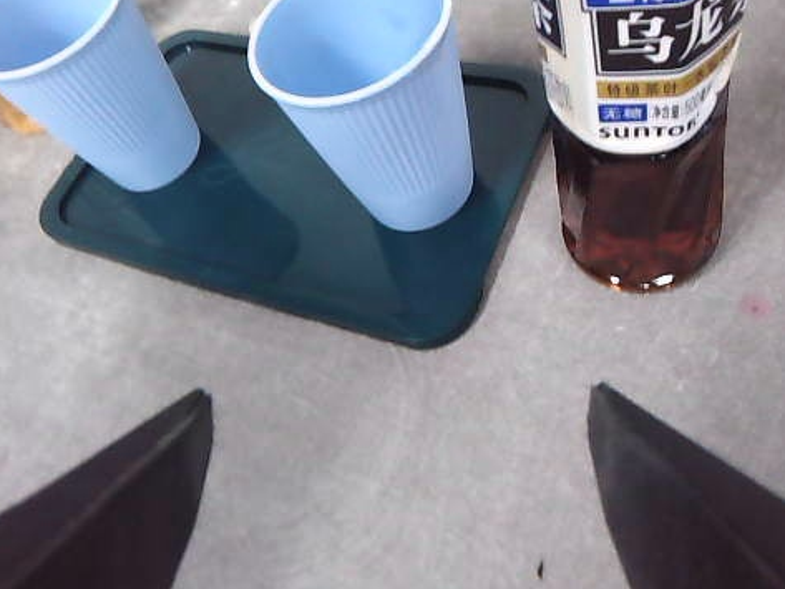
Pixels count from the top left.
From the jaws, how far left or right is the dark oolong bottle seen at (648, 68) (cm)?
right: 6.8
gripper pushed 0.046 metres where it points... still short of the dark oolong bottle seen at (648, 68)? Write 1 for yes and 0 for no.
1
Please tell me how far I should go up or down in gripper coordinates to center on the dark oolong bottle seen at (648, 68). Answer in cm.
up: 4.0
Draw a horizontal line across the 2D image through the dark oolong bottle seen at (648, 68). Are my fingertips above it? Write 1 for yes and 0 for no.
0
